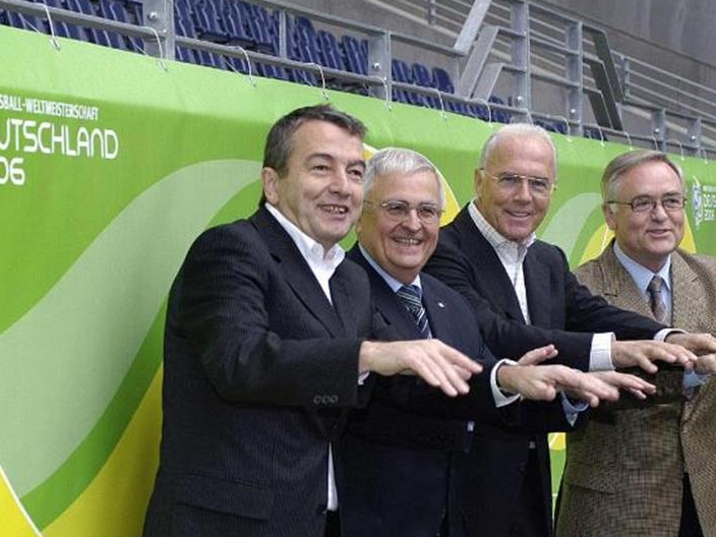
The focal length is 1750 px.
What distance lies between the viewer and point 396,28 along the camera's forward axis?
16068 mm

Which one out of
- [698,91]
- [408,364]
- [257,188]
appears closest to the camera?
[408,364]

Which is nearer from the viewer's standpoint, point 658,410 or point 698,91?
point 658,410

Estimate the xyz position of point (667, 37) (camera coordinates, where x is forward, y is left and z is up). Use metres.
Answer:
(19.64, -3.47, 2.59)

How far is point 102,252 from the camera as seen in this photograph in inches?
128

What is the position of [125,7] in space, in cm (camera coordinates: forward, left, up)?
(1072, 141, 159)

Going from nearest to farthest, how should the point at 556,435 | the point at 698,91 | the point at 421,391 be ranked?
the point at 421,391
the point at 556,435
the point at 698,91

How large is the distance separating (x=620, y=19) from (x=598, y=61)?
1080 cm

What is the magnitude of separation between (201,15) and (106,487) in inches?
312

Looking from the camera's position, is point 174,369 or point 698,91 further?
point 698,91

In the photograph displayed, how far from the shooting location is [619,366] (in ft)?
11.8

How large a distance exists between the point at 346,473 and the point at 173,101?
0.83 meters

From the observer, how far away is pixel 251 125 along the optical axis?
3847mm

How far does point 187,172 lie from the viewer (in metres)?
3.55

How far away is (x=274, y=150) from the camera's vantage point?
3.14 metres

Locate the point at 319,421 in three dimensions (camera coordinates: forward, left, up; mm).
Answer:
(3027, 66, -265)

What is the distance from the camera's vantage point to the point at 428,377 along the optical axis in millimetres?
2683

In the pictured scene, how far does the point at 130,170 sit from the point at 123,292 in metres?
0.23

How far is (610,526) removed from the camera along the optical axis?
3.94 metres

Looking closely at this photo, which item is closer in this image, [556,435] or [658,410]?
[658,410]

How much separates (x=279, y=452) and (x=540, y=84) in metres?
13.0

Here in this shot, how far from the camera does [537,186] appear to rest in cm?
388

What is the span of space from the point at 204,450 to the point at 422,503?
0.54 meters
